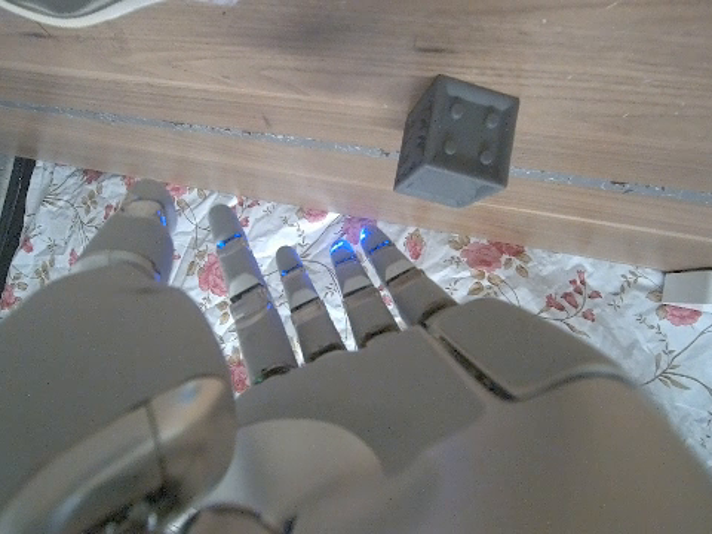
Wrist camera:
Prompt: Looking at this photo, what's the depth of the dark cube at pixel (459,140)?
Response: 211 millimetres

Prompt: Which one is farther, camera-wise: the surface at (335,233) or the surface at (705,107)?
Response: the surface at (335,233)

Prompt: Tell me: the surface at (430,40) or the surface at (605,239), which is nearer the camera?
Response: the surface at (430,40)

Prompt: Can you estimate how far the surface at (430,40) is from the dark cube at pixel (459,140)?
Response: 53 millimetres

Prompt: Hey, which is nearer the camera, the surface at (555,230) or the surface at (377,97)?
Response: the surface at (377,97)

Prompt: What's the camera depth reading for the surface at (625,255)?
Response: 509 millimetres

